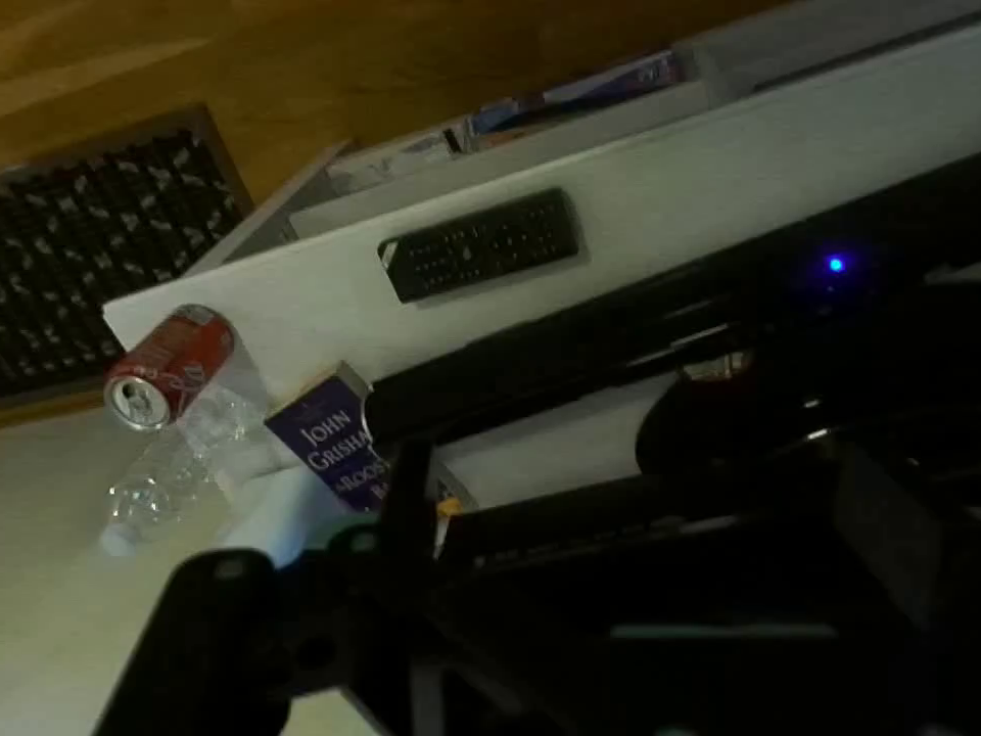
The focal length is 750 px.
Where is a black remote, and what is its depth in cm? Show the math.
Position in the image: (480, 245)
Edge pixels: (388, 278), (577, 218)
Size in the image = sqrt((577 - 388)^2 + (278 - 218)^2) = 198 px
Actual size: about 16.6 cm
Depth = focal length * actual size / size in the image = 750 * 16.6 / 198 = 62.9 cm
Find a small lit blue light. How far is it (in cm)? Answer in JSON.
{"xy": [836, 265], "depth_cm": 52.9}
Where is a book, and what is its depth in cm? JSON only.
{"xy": [327, 434], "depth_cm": 74.0}
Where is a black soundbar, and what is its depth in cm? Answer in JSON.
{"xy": [557, 359], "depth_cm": 60.7}
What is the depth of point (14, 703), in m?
1.052
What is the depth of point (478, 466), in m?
0.776
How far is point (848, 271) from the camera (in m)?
0.525
